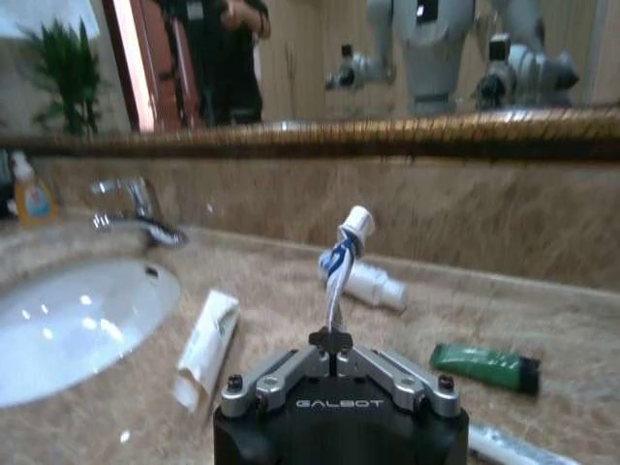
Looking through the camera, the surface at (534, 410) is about 28.9 cm away.
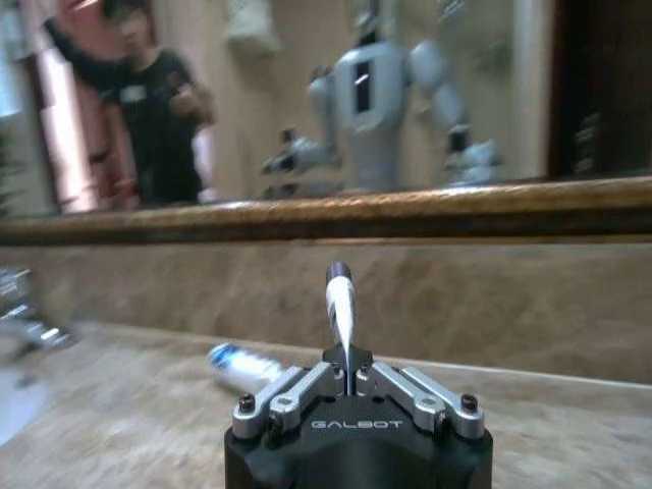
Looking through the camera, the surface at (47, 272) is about 68.0 cm away.
